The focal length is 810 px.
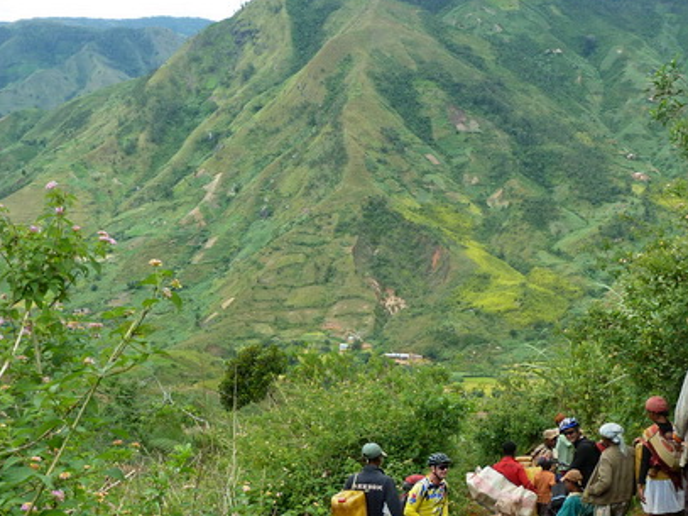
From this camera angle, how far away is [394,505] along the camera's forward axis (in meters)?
7.36

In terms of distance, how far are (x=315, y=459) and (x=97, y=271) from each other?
26.6 feet

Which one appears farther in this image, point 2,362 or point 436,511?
point 436,511

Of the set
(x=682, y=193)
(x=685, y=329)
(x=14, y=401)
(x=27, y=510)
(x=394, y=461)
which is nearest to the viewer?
(x=27, y=510)

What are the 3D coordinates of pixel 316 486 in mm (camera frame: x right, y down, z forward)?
(-371, 3142, 11095)

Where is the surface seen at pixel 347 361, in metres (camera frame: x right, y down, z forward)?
(0.08, 2.26, 17.72)

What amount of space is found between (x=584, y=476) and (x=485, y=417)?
675 centimetres

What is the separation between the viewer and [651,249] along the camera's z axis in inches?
375

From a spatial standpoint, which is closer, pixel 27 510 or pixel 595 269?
pixel 27 510

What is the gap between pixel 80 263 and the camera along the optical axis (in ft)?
13.9

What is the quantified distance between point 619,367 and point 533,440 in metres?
3.95

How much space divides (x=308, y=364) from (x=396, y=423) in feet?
20.3

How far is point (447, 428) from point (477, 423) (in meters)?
2.81

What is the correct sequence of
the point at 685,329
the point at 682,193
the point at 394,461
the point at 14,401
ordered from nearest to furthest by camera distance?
the point at 14,401 < the point at 685,329 < the point at 682,193 < the point at 394,461

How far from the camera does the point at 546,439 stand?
34.0 feet

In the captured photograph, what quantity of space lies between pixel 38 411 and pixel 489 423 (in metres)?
11.6

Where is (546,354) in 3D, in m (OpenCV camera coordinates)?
(3.87, 1.84, 15.38)

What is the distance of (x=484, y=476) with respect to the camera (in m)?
9.38

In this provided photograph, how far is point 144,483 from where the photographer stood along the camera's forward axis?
6.47m

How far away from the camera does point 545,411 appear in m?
13.8

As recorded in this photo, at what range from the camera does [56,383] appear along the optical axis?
3.36 meters

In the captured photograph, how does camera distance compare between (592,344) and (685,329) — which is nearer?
(685,329)

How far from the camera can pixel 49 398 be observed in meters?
3.47
